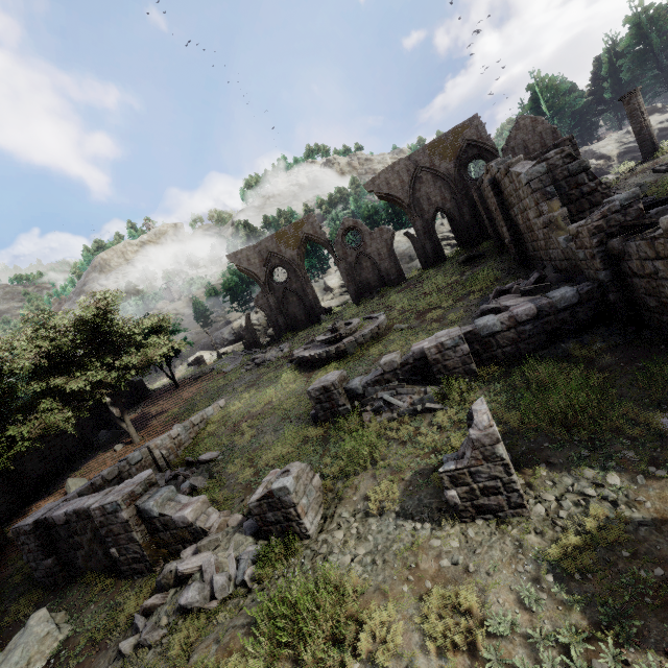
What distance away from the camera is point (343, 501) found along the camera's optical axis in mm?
8508

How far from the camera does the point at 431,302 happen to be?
66.7 ft

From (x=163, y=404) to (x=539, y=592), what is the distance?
29.4m

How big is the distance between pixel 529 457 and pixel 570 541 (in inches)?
77.3

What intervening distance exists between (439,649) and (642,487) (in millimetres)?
4328

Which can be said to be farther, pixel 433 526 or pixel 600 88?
pixel 600 88

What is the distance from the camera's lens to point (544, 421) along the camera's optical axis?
7.64 m

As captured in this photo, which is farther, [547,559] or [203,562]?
[203,562]

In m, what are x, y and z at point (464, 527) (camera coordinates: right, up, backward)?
(2.54, -3.75, -6.46)

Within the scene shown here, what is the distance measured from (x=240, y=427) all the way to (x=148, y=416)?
1483cm

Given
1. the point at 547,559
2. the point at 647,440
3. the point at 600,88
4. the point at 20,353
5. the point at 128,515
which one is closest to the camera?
the point at 547,559

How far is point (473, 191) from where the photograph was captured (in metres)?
22.9

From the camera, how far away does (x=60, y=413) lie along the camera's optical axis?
17.8 m

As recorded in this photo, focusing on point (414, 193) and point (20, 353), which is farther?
point (414, 193)

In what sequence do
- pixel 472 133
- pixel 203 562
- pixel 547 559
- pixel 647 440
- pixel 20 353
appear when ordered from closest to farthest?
pixel 547 559 → pixel 647 440 → pixel 203 562 → pixel 20 353 → pixel 472 133

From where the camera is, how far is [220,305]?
76500 mm

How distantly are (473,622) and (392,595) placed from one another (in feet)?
4.18

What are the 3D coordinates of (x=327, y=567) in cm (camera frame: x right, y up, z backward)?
(-13, -438, -627)

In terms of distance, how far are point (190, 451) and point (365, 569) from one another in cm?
1300

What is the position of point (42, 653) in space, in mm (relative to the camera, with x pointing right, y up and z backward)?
(-7581, -8314, -8680)

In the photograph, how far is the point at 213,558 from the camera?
7.75 m

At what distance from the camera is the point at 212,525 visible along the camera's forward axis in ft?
30.3

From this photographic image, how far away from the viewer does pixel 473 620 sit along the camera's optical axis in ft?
16.7
